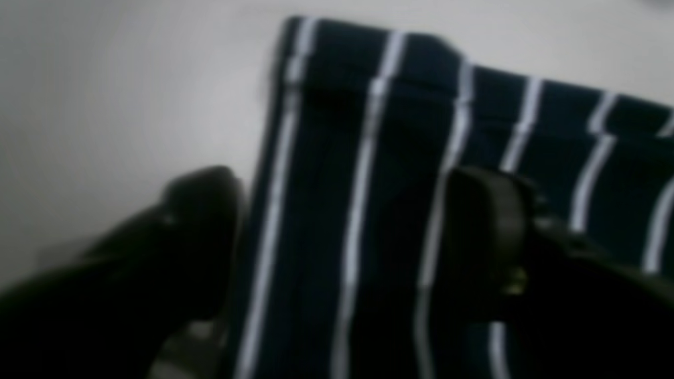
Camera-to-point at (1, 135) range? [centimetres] 11.2 cm
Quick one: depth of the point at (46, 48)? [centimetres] 11.5 cm
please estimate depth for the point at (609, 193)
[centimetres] 11.0 cm
